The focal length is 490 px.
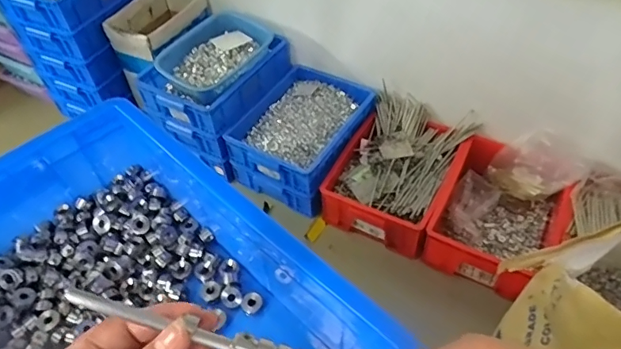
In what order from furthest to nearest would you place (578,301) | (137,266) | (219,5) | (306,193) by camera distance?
(219,5) > (306,193) > (578,301) > (137,266)

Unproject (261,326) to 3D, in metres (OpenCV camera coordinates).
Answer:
(-0.045, 0.139, 0.448)

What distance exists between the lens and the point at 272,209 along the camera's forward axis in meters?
1.53

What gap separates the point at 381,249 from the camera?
1.40 meters

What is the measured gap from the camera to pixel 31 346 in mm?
430

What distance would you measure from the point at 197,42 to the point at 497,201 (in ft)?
3.67

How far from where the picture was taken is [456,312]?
4.284ft

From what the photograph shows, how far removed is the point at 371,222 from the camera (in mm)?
1354

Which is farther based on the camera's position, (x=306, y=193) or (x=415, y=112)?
(x=415, y=112)

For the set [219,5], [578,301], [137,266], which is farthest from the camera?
[219,5]

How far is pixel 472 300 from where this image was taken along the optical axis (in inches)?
51.00

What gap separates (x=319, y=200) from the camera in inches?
55.96

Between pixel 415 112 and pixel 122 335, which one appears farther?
pixel 415 112

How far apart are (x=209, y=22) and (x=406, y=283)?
1100 millimetres

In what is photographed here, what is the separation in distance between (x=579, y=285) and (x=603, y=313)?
4.4cm

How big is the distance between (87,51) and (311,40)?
2.466 feet

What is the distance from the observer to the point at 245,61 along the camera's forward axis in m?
1.60

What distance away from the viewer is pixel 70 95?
1.76m

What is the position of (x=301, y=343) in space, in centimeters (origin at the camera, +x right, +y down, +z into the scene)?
(-0.8, 15.5, 44.7)

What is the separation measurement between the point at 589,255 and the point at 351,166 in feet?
2.90

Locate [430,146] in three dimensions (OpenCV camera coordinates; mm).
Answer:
(372, -87, 1517)

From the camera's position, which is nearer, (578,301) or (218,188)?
(218,188)

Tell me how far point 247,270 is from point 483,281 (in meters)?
0.98
